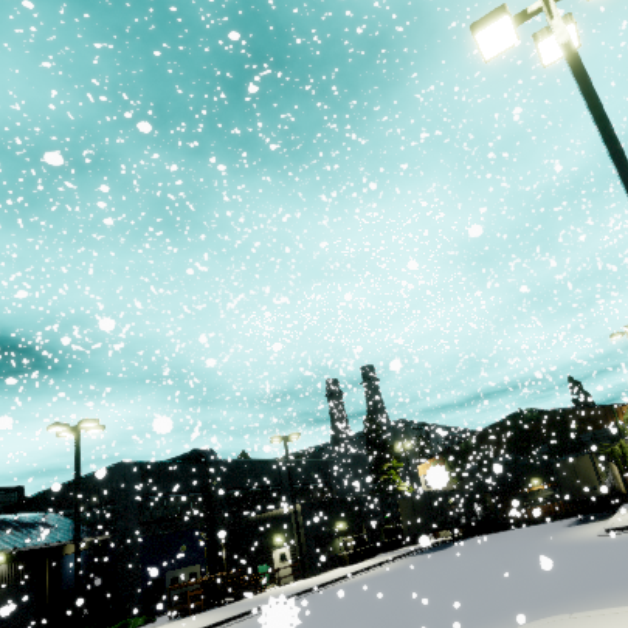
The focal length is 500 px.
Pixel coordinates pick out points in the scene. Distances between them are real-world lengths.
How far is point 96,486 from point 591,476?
33.8 m

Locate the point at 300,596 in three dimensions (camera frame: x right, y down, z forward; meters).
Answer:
(-0.60, 15.12, 25.86)

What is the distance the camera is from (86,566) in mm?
35412

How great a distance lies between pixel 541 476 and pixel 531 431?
4352 mm

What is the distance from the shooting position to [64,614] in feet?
117

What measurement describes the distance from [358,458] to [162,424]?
73.5m

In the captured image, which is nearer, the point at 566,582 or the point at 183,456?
the point at 566,582

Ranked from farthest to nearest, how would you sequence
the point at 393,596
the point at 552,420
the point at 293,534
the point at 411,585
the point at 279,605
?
the point at 552,420
the point at 293,534
the point at 411,585
the point at 393,596
the point at 279,605

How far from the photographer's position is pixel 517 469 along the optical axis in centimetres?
4563

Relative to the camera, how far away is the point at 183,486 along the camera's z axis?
127ft

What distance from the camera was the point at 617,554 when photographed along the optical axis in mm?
15846

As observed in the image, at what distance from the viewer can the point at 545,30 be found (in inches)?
332

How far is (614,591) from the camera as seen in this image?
36.3ft

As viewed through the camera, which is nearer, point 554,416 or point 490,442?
point 554,416

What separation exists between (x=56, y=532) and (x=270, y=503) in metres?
17.2

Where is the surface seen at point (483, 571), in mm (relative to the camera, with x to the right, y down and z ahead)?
(7181, 10965, 19538)

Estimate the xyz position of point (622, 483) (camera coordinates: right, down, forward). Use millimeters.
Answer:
(27481, 15207, 39850)

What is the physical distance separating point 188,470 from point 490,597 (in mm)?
29664

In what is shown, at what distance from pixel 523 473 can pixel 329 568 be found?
2173 cm

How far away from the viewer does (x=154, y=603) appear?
3309 centimetres

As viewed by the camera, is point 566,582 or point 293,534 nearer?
point 566,582

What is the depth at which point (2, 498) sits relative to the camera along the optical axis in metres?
39.1

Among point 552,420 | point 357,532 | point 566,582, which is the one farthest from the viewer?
point 552,420
